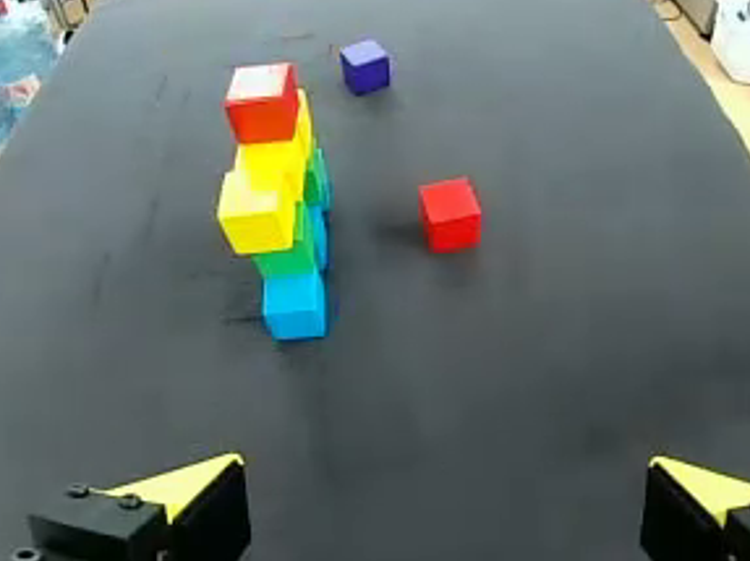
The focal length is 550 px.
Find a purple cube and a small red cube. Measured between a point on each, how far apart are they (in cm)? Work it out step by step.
Purple cube: pixel (361, 58), depth ~ 41.3 cm
Small red cube: pixel (450, 202), depth ~ 32.9 cm
Gap across the image ~ 14.4 cm
Depth gap = 41.3 - 32.9 = 8.4 cm
Total distance = sqrt(gap across the image**2 + depth gap**2) = sqrt(14.4**2 + 8.4**2) = 16.7 cm
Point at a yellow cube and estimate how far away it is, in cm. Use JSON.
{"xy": [257, 220], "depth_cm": 25.3}
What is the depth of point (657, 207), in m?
0.366
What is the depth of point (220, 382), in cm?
29.4
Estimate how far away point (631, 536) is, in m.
0.246
